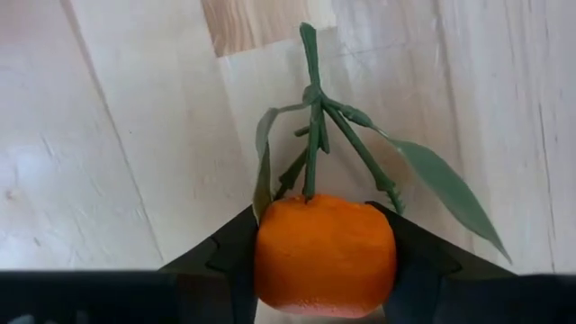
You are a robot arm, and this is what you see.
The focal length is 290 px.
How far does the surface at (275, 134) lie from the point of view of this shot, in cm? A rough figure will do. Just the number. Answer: 11
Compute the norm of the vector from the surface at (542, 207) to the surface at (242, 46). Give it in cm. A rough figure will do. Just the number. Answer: 13
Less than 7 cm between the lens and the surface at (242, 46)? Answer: No
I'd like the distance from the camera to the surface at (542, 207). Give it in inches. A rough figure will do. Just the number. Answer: 5
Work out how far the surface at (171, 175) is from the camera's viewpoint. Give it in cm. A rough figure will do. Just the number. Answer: 11
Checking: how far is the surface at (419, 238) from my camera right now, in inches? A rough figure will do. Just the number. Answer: 3
